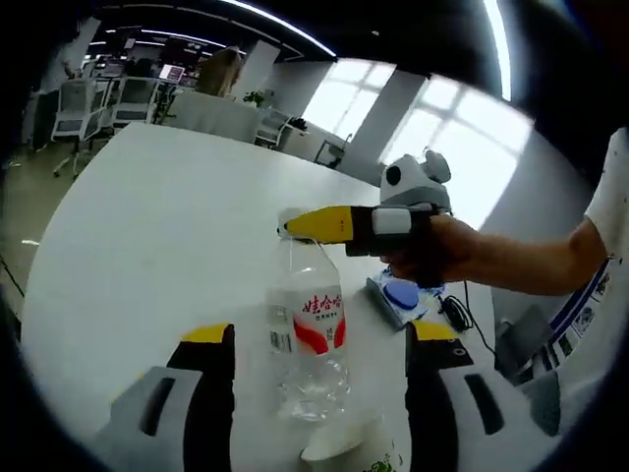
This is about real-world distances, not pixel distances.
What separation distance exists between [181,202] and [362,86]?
13.172ft

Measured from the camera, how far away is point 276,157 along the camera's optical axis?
2.666 ft

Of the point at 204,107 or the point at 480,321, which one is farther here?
the point at 204,107

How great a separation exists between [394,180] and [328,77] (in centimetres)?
486.1

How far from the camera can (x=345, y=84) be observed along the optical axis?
335.3 cm

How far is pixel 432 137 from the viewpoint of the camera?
229.4cm

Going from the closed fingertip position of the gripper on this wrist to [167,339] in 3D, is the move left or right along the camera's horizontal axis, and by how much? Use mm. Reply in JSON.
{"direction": "left", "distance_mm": 134}

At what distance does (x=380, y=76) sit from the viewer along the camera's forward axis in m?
2.79

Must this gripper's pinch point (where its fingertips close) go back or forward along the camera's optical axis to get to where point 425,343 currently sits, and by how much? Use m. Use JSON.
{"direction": "back", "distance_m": 0.045}

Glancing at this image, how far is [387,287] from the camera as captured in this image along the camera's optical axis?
1.226 feet

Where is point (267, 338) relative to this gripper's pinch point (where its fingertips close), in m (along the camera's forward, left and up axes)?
(0.067, 0.052, -0.059)

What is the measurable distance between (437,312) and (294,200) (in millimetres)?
458

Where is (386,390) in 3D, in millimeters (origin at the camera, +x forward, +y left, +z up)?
(190, -81, -192)

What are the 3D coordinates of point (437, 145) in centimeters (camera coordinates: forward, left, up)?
(225.8, -157.0, 118.5)

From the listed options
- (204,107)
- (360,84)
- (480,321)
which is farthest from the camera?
(360,84)

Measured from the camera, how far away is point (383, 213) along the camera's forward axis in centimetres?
15.5

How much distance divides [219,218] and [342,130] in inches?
144.82

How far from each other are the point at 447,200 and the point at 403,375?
0.24 meters

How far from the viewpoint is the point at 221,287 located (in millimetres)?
213

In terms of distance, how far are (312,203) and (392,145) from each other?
272.0 cm

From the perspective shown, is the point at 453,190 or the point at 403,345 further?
the point at 453,190

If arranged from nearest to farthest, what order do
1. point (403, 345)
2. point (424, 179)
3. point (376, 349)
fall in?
point (424, 179)
point (376, 349)
point (403, 345)

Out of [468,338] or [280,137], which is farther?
[280,137]

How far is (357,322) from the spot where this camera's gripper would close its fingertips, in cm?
17.8

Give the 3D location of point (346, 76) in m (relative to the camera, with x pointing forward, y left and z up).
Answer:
(3.334, -0.539, 3.242)

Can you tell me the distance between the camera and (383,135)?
108.39 inches

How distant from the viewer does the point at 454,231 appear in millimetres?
185
